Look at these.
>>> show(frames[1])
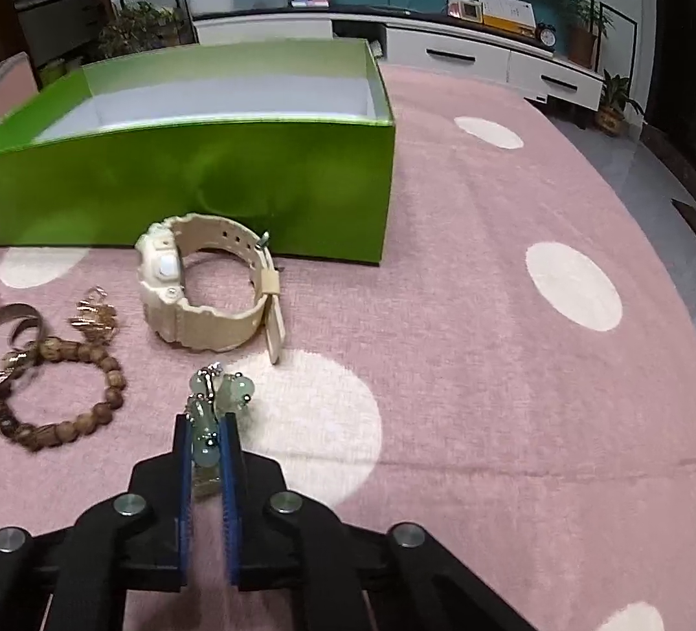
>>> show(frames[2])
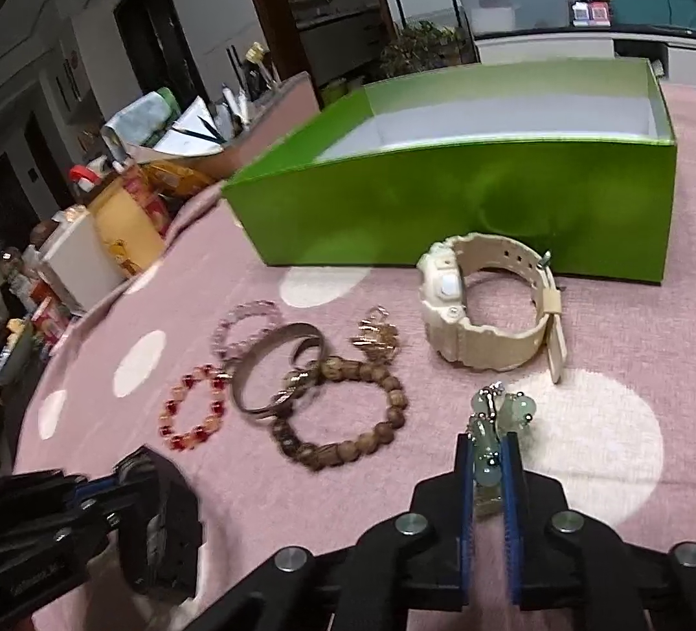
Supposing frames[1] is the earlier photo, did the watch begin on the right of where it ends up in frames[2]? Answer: no
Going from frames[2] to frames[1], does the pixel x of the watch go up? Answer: no
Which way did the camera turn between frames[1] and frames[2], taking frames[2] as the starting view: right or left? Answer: right
